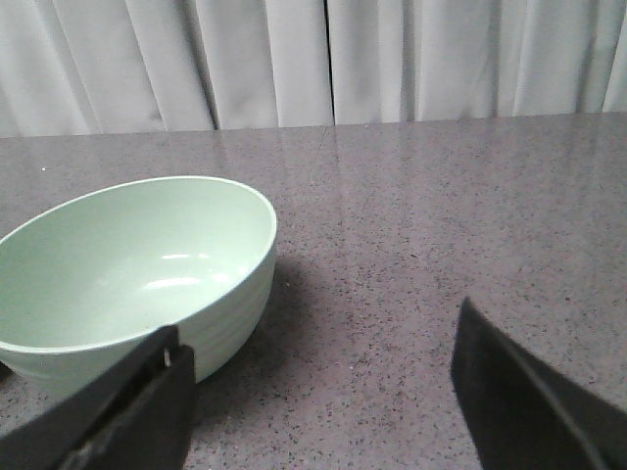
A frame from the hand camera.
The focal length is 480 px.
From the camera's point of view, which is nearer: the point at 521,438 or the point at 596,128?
The point at 521,438
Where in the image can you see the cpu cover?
Not found
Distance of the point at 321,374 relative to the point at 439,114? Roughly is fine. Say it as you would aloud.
Twenty inches
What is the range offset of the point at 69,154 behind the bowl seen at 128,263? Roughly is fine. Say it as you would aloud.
Fourteen inches
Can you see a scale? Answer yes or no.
No
